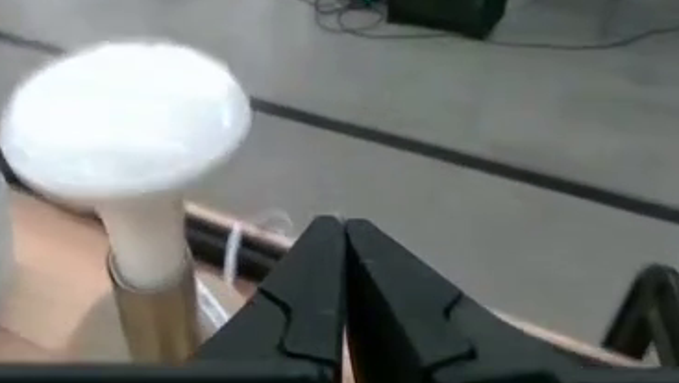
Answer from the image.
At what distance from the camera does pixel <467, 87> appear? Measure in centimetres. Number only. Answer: 231.9
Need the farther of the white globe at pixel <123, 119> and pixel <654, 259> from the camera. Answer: pixel <654, 259>
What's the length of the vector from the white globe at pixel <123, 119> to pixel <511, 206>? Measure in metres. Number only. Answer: 1.691
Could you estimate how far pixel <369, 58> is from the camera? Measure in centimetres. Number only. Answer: 247.1
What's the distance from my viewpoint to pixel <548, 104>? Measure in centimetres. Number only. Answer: 226.6
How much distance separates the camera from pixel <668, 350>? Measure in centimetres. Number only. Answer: 32.5
